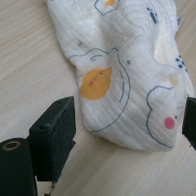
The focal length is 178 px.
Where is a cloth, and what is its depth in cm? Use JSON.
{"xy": [129, 78], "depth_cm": 12.5}
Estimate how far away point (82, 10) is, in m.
0.160
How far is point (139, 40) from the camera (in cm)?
12.7
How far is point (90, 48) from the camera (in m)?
0.162
